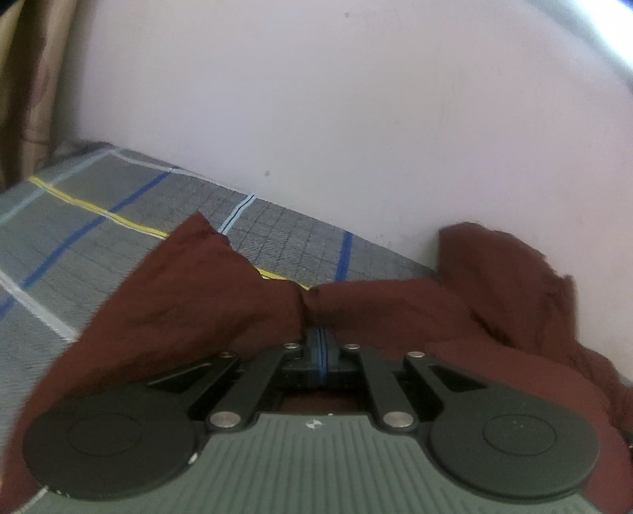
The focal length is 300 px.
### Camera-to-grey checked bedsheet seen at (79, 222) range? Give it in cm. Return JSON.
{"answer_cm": 19.6}

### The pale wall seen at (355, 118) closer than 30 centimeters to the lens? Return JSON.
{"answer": true}

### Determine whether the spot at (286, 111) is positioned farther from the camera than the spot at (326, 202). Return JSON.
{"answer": false}

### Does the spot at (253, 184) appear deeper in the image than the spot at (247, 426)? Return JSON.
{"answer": true}

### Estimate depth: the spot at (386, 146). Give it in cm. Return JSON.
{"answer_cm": 26.5}

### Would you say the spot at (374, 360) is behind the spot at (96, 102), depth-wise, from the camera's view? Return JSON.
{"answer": false}

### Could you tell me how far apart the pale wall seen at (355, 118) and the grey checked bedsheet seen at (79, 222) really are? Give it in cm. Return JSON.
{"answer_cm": 27.7}

